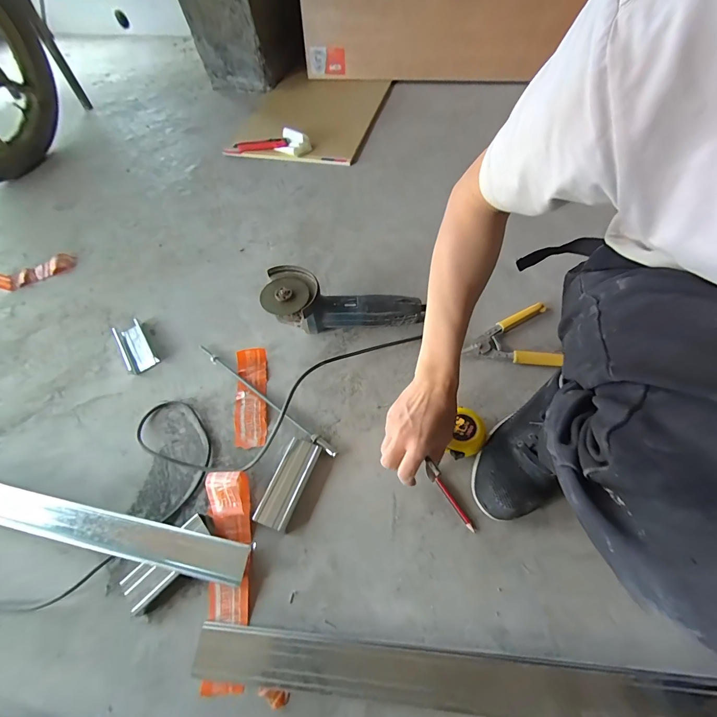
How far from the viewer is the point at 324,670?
15.90 inches

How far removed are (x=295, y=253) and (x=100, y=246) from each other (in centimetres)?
46.1

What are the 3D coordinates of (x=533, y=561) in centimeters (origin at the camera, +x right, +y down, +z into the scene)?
(22.4, 26.0, 45.0)

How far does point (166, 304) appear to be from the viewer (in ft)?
2.351

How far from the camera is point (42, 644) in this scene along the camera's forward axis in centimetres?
44.8

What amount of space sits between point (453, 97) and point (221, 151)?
2.300 feet

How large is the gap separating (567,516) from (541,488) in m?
0.063

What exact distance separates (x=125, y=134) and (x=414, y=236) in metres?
1.012

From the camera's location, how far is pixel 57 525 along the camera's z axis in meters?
0.503

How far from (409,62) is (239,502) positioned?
1294 millimetres

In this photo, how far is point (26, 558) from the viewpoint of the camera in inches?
19.87

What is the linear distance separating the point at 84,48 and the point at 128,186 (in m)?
1.026

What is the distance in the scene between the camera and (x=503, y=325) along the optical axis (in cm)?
62.0

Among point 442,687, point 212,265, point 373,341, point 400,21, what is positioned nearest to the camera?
point 442,687

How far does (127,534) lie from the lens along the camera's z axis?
0.484 meters

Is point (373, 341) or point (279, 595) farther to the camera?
point (373, 341)

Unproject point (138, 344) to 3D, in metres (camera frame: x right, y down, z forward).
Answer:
(-0.424, -0.028, 0.676)

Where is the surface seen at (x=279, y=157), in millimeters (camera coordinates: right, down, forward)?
(-214, -547, 957)

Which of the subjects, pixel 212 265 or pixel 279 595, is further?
pixel 212 265

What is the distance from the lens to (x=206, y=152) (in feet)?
3.331

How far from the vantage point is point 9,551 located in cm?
51.3

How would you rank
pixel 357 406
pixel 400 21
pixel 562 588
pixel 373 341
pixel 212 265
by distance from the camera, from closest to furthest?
pixel 562 588 → pixel 357 406 → pixel 373 341 → pixel 212 265 → pixel 400 21

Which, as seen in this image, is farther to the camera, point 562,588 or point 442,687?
point 562,588
